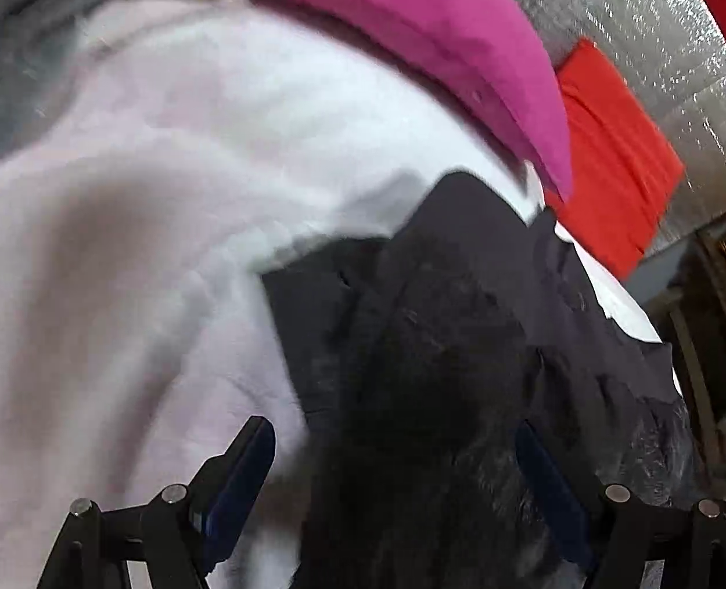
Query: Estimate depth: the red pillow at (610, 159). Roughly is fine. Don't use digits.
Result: Fifty centimetres
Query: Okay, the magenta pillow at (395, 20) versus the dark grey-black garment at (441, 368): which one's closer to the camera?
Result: The dark grey-black garment
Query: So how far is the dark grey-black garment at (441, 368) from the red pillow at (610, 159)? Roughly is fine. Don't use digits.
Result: Sixty-two centimetres
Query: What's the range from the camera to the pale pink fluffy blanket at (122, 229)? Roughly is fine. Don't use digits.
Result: Sixteen centimetres
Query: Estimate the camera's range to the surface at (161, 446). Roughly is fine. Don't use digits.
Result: Eleven centimetres
